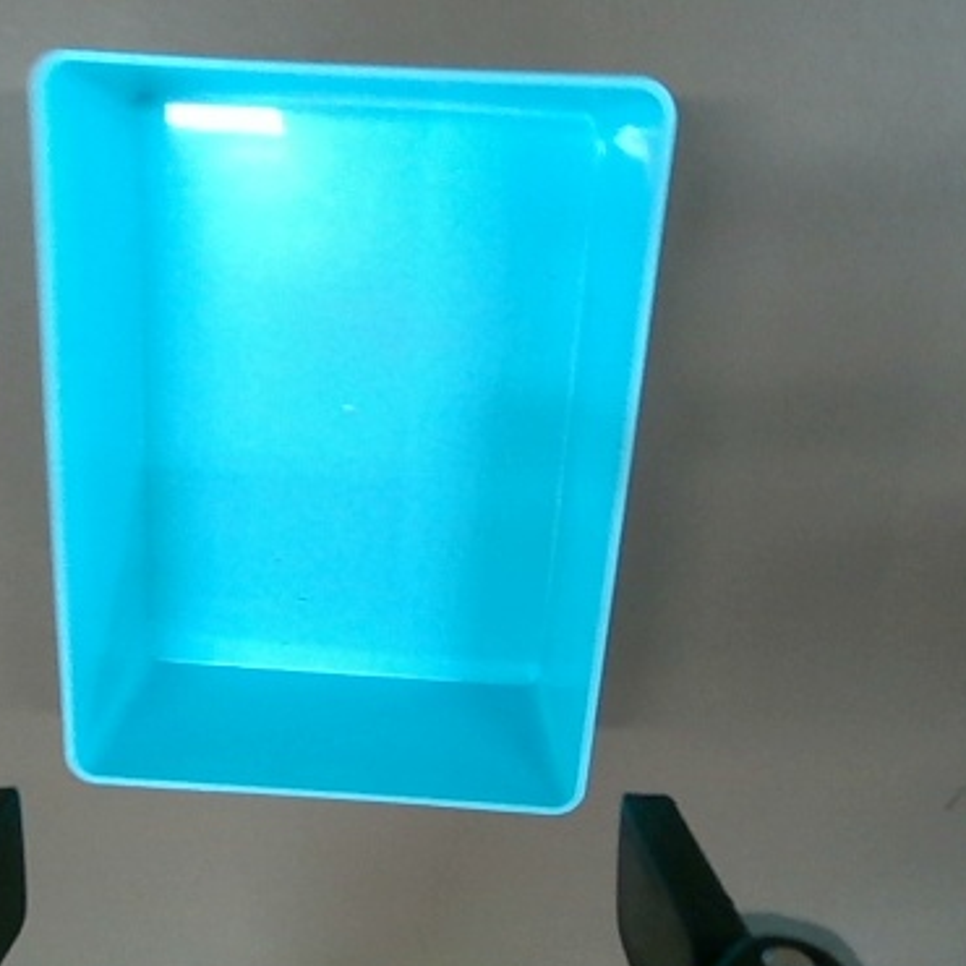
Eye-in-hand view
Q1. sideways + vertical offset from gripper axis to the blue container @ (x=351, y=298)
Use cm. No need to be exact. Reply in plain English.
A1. The sideways and vertical offset from the gripper's axis to the blue container @ (x=351, y=298) is 1 centimetre to the left and 12 centimetres up.

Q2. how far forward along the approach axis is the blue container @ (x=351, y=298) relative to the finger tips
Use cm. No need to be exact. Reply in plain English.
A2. Ignoring sideways offset, the blue container @ (x=351, y=298) is ahead of the fingertips along the approach axis by 35 centimetres.

